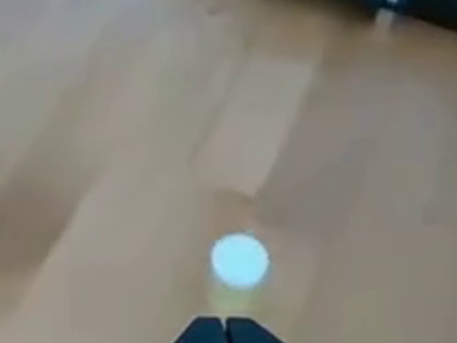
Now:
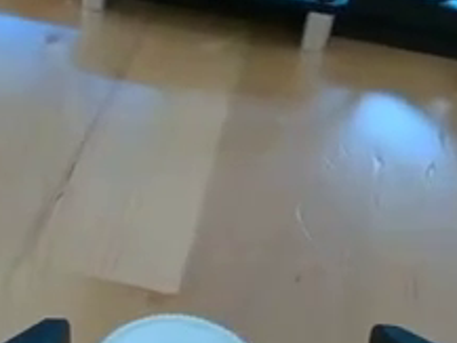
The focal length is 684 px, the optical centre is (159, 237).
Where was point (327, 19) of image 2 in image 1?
[390, 15]
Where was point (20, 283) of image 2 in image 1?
[186, 181]
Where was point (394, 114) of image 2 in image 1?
[419, 88]
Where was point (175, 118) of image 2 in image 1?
[278, 82]
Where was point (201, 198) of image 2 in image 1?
[281, 140]
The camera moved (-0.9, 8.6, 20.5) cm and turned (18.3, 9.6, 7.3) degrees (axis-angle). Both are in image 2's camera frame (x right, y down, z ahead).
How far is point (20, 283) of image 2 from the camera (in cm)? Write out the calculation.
In image 1: (186, 181)
Lens distortion: small
Corrected for the turn = (186, 181) rotated by (-18.3, -9.6, -7.3) degrees = (76, 408)
Disparity in y = 408 − 283 = 125 px
Pixels from centre = 408 − 237 = 171 px
Depth = (focal length × move down − pixels from centre × move ahead) ÷ disparity = (684 × 8.6 − 171 × 20.5) ÷ 125 = (5882.4 − 3505.5) ÷ 125 = 2376.9 ÷ 125 = 19.0 cm
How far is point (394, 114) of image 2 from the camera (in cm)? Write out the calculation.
In image 1: (419, 88)
Lens distortion: small
Corrected for the turn = (419, 88) rotated by (-18.3, -9.6, -7.3) degrees = (284, 288)
Disparity in y = 288 − 114 = 174 px
Pixels from centre = 288 − 237 = 51 px
Depth = (focal length × move down − pixels from centre × move ahead) ÷ disparity = (684 × 8.6 − 51 × 20.5) ÷ 174 = (5882.4 − 1045.5) ÷ 174 = 4836.9 ÷ 174 = 27.8 cm
